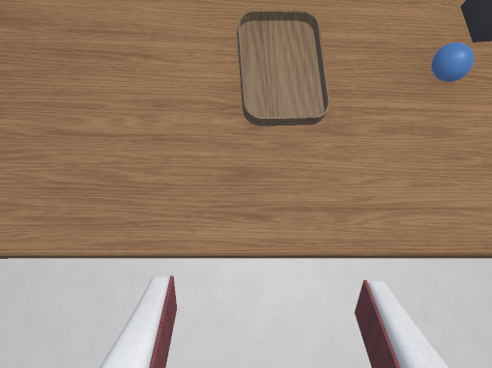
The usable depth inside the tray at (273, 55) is 1.4 cm.
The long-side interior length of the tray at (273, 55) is 12.5 cm.
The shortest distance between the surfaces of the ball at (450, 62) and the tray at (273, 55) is 11.9 cm.
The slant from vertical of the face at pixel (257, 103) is 90°.
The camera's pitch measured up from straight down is 19°.
